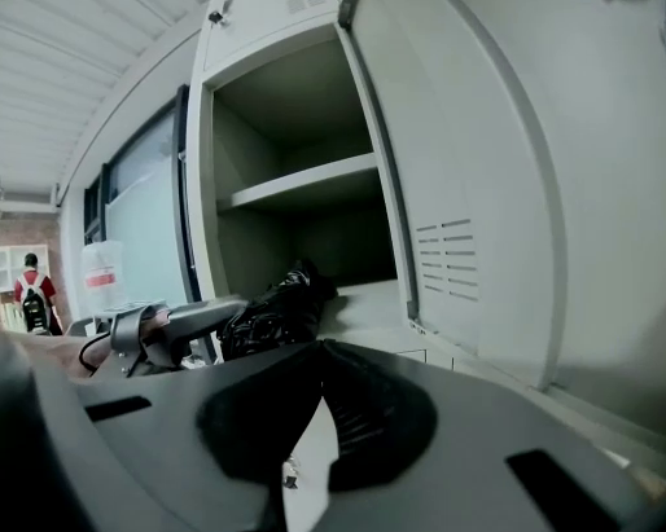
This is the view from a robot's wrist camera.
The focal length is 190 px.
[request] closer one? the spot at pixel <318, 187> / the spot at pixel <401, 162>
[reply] spot at pixel <401, 162>
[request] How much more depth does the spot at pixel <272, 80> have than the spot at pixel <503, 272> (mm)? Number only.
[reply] 161
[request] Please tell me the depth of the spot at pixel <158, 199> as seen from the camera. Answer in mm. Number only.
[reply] 1236
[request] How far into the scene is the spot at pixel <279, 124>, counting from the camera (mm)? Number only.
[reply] 403
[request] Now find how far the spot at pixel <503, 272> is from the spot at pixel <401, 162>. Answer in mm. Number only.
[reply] 139
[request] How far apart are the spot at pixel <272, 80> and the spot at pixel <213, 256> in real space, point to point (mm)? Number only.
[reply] 325
